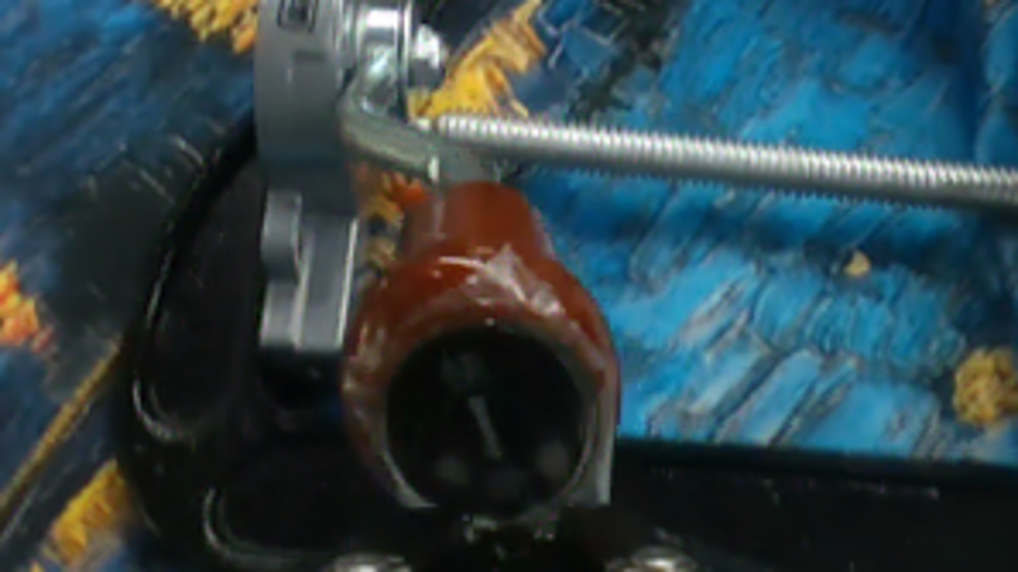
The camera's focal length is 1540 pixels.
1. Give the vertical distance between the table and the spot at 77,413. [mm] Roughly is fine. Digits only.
0
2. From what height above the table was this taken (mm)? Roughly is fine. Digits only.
418
